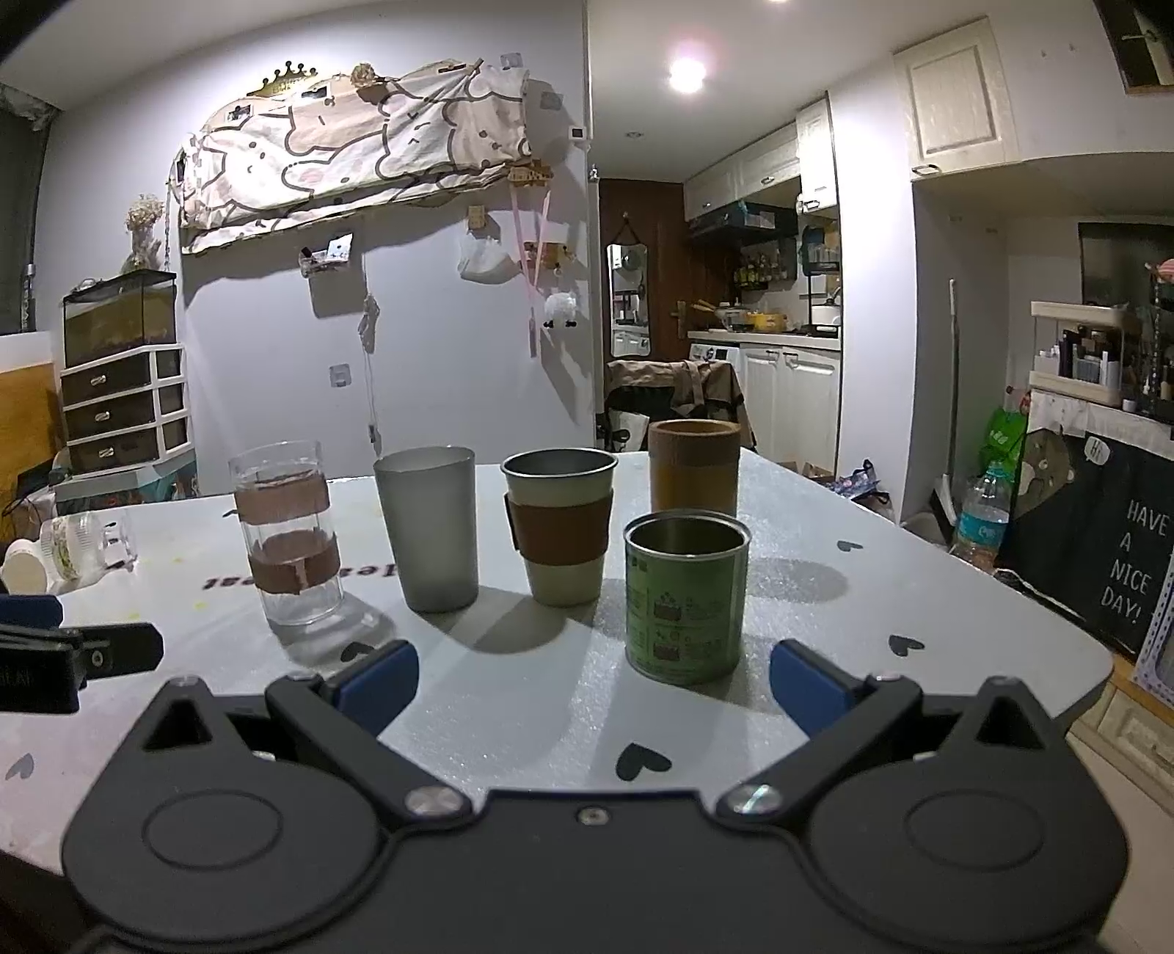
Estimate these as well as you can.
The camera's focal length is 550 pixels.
Width of the green tin please. Use meters.
0.068m
between the grey tumbler and the green tin which is further from camera
the grey tumbler
distance the green tin @ (684, 595) and the brown cylinder cup @ (694, 469)
Use meters.
0.134m
Checking: how far is the brown sleeve @ (562, 524) from the grey tumbler @ (428, 528), in meters?
0.094m
Please tell me how long the green tin is. Use meters.
0.109m
